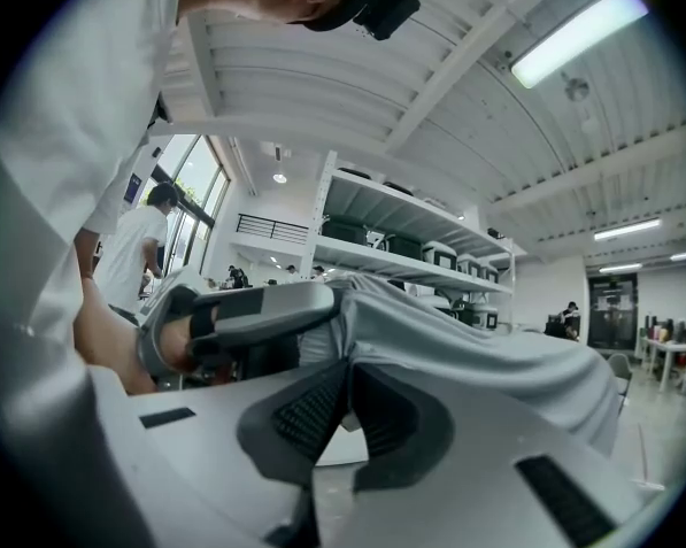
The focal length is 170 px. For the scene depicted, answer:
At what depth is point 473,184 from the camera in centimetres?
181.4

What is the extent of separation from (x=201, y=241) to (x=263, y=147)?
3583 mm

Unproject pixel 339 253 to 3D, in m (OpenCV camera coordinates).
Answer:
(-0.022, -0.127, 1.064)

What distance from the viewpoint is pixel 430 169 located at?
1765mm

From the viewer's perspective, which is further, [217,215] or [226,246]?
[226,246]

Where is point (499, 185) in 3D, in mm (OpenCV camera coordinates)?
(2062, -1182, 1650)

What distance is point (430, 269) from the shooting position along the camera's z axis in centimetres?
100.0

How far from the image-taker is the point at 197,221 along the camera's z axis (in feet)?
13.92

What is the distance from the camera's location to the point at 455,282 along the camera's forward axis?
125.0 cm

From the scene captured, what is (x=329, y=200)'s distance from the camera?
121.4 cm

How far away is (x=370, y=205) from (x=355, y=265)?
48.7 cm

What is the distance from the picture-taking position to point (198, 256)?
4.78 m

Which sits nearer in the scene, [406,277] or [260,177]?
[406,277]

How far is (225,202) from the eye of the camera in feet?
17.57

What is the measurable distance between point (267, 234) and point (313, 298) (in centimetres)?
732.6

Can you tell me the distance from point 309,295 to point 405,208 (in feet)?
3.98

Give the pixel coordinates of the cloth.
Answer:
(478,349)

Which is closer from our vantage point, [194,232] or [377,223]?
[377,223]
